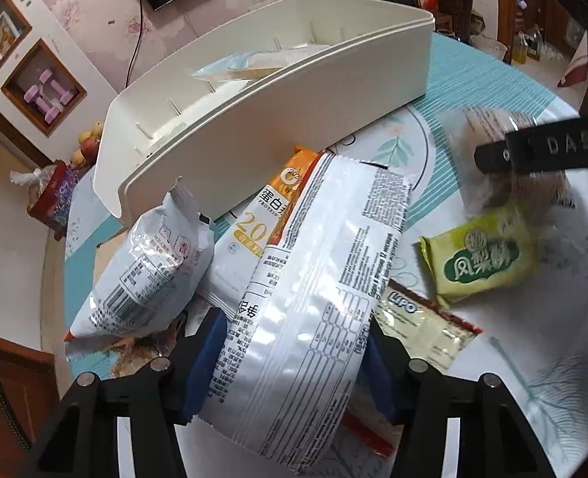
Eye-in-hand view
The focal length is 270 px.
What's the z-distance of the long white snack packet at pixel <309, 299> from the camera, in cm?
about 11.0 cm

Work out how far the pale blue-edged packet at pixel <253, 67> is from the camera's viewpoint. (Unit: cm)
about 20.2 cm

Work out how much farther the orange-and-white protein bar wrapper at pixel <261, 216> lies from the camera than pixel <362, 183> does. (Unit: cm)
about 4.6 cm

